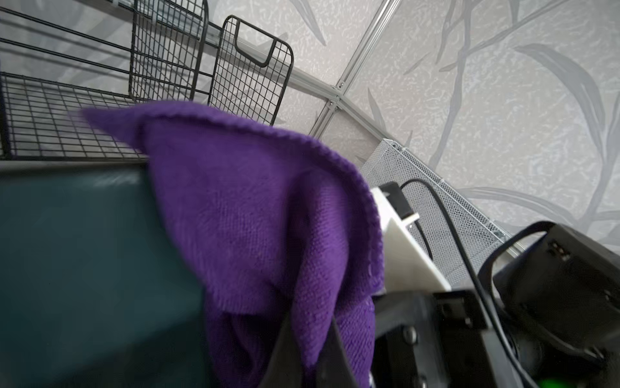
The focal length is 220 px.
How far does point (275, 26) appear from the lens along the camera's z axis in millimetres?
464

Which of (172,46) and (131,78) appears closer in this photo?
(131,78)

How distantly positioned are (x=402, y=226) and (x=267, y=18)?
0.48 meters

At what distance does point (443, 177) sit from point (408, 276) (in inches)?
20.96

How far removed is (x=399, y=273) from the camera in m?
0.17

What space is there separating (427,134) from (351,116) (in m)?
0.24

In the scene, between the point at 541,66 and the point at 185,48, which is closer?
the point at 185,48

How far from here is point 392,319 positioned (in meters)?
0.12

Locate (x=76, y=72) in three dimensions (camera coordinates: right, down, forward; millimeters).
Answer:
(-337, -163, 314)

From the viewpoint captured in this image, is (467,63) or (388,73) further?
(388,73)

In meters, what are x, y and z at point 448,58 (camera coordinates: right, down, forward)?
(0.359, -0.325, 0.557)

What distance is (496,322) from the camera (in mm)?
114

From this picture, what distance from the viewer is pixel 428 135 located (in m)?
0.60

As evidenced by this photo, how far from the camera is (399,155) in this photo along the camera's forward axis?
0.61m

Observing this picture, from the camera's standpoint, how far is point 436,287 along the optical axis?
150 millimetres

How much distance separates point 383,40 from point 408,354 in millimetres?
747

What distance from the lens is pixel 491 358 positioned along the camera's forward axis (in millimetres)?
106
